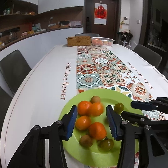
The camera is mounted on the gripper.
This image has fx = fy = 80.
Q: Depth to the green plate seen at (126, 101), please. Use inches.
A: around 8.8 inches
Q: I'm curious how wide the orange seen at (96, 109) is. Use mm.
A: around 32 millimetres
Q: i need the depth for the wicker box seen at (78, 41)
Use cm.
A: around 74.1 centimetres
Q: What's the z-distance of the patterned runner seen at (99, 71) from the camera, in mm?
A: around 380 millimetres
